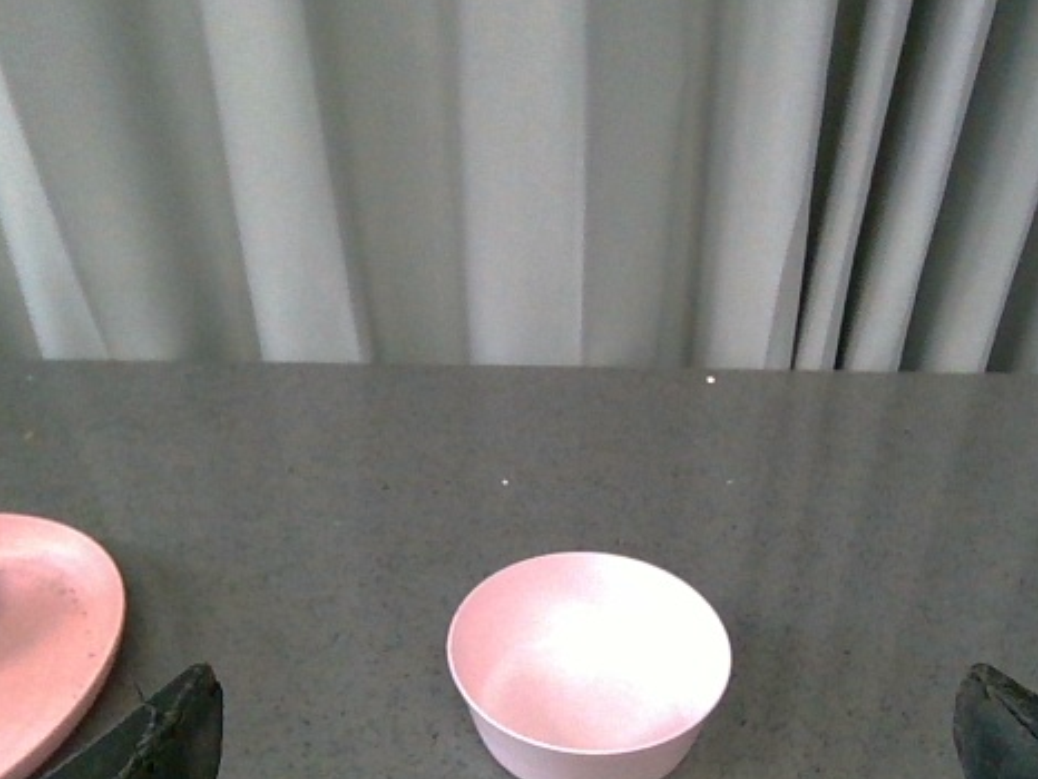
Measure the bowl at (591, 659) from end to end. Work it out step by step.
Physical size ≈ 12.0 cm
Edges: (466, 599), (696, 735)
Size in pixels = √((696 - 466)² + (735 - 599)²) = 267 px
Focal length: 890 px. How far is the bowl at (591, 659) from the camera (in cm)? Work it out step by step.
Depth = focal length × physical size / size in pixels = 890 × 12.0 / 267 = 40.0 cm
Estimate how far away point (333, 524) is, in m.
0.543
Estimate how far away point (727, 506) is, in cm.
56.0
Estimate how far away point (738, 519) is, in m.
0.548
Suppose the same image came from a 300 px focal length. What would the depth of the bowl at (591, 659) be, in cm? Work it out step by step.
Depth = focal length × physical size / size in pixels = 300 × 12.0 / 267 = 13.5 cm
